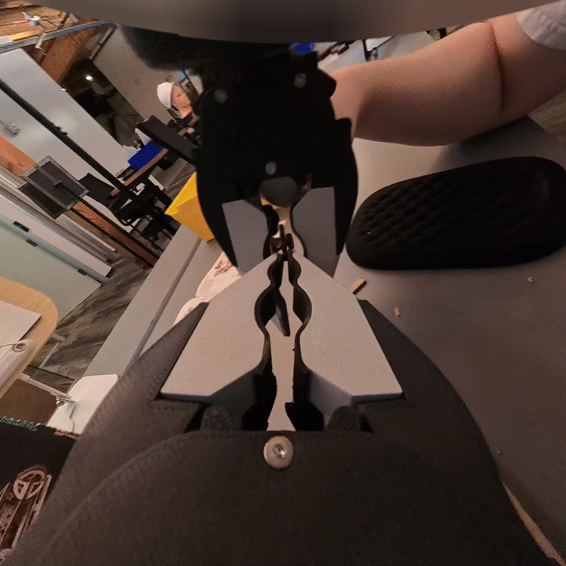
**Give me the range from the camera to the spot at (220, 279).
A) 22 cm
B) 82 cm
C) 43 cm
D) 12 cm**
C) 43 cm

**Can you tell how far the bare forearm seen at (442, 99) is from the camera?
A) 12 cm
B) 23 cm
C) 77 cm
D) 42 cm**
B) 23 cm

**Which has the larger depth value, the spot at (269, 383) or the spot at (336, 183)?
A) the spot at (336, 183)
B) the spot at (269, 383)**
B) the spot at (269, 383)

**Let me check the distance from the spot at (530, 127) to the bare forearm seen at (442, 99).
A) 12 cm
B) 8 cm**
A) 12 cm

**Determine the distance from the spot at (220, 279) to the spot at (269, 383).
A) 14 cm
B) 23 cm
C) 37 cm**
B) 23 cm

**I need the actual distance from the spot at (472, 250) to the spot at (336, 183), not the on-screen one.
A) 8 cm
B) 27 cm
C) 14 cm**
C) 14 cm

